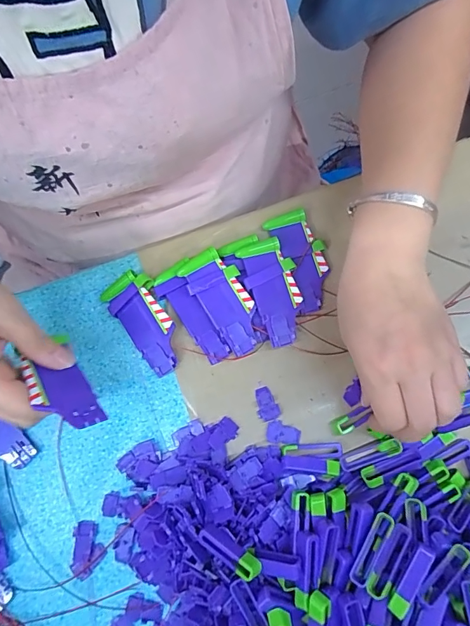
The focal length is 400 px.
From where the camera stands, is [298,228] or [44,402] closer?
[44,402]

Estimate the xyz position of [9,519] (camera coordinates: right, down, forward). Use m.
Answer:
(-0.176, 0.160, 0.312)

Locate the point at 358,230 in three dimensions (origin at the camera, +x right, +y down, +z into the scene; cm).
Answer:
(8.6, -5.8, 27.9)

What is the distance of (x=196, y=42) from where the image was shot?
21.0 centimetres

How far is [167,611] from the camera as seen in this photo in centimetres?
29.4

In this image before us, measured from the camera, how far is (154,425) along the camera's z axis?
329mm

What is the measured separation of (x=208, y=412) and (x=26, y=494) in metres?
0.157

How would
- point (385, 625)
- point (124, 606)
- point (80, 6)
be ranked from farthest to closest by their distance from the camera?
point (124, 606) > point (385, 625) > point (80, 6)

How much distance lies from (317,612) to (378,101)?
1.189 feet

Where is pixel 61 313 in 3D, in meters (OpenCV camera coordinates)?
(-0.152, 0.001, 0.351)

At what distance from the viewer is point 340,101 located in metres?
0.783

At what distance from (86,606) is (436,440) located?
29.2 cm

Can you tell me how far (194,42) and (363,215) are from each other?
15.0 cm

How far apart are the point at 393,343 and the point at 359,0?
0.236m

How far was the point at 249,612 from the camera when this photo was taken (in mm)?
267

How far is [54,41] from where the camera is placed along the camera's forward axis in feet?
0.680

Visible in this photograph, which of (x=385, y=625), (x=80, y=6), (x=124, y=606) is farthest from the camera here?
(x=124, y=606)

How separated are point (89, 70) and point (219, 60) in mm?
70

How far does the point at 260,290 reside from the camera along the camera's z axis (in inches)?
13.19

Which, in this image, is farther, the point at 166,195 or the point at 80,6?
the point at 166,195

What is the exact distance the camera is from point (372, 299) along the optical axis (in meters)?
0.262

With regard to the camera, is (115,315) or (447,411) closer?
(447,411)

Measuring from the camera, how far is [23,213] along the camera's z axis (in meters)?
0.353
